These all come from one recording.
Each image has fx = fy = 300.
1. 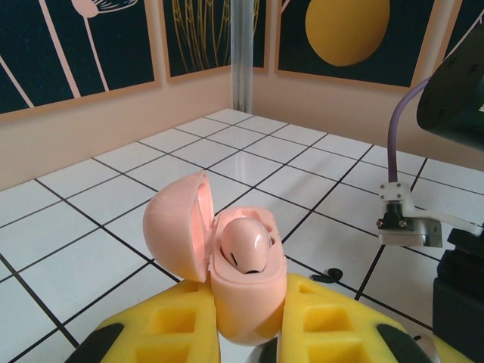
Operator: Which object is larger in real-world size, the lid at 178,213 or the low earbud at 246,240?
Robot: the lid
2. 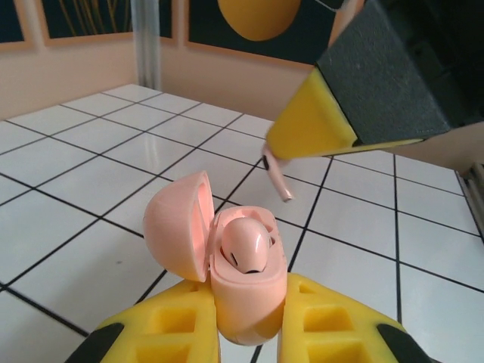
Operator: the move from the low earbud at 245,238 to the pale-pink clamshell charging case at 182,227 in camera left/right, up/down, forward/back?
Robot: 1.5 centimetres left, 0.4 centimetres up, 0.5 centimetres back
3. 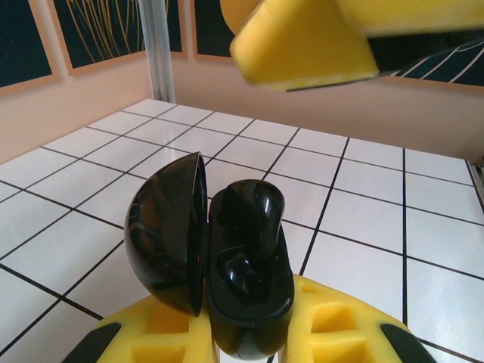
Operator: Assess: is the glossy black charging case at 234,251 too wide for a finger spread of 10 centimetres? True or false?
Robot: false
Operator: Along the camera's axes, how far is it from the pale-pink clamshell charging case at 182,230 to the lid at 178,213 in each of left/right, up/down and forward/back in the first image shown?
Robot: 0.2 centimetres left, 0.4 centimetres up, 0.4 centimetres forward
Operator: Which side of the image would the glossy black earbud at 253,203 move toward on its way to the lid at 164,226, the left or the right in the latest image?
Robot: left
